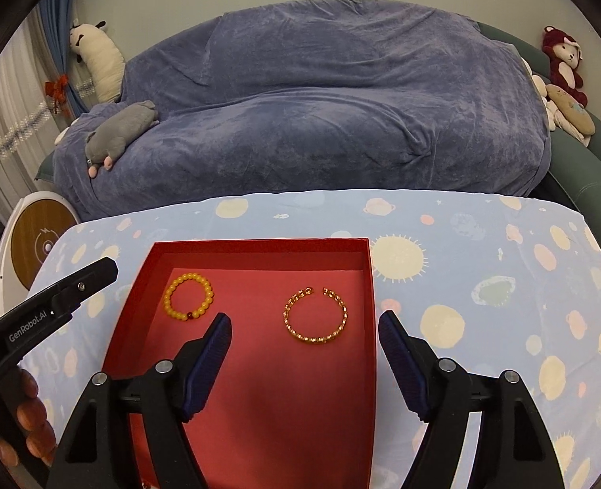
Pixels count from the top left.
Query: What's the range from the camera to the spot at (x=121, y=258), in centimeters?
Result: roughly 32 centimeters
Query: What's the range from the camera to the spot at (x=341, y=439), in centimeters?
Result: roughly 15 centimeters
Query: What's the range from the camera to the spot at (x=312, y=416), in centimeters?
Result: roughly 16 centimeters
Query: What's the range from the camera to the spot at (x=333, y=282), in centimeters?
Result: roughly 24 centimeters
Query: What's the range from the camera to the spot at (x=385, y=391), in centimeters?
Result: roughly 17 centimeters
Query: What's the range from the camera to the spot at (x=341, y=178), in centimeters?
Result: roughly 75 centimeters
